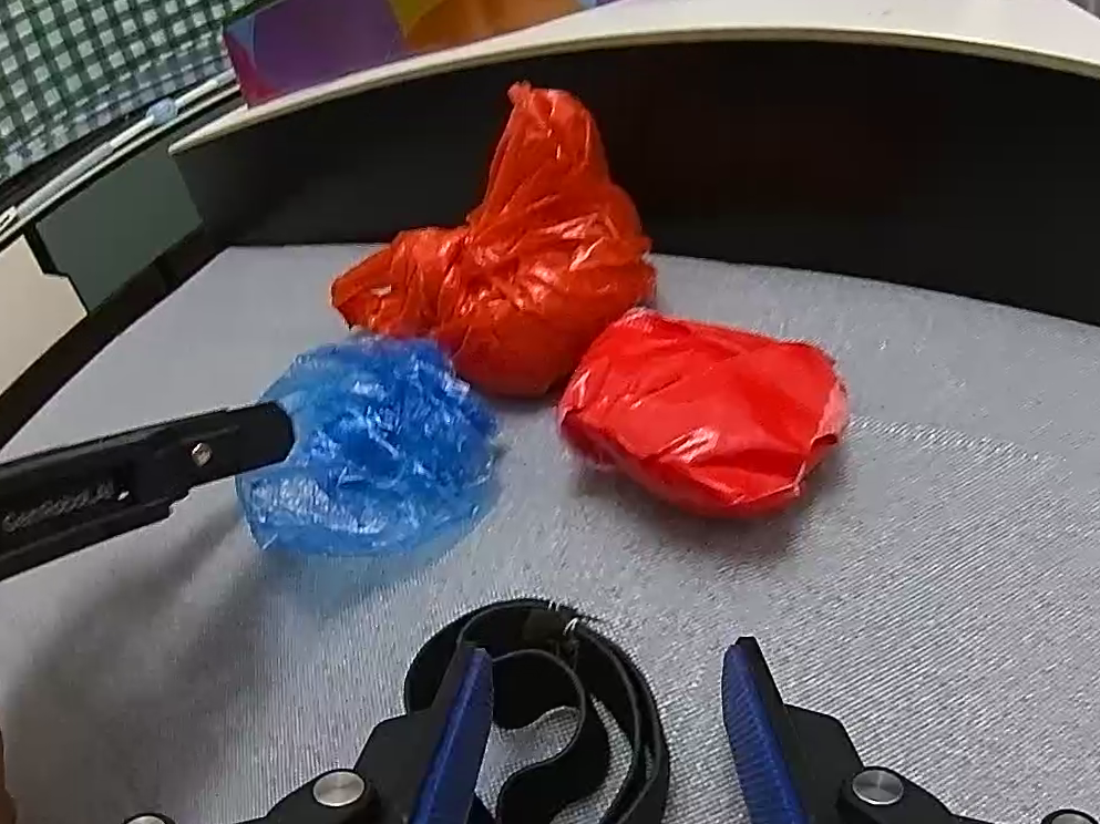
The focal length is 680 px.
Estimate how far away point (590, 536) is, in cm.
18.1
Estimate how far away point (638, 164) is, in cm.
24.9
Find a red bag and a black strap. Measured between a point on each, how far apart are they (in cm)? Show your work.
Red bag: pixel (718, 416), depth ≈ 16.1 cm
Black strap: pixel (552, 661), depth ≈ 13.0 cm
Gap across the image ≈ 6.4 cm
Depth gap = 16.1 - 13.0 = 3.1 cm
Distance = sqrt(gap across the image^2 + depth gap^2) = sqrt(6.4^2 + 3.1^2) = 7.1 cm
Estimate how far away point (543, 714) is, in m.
0.14
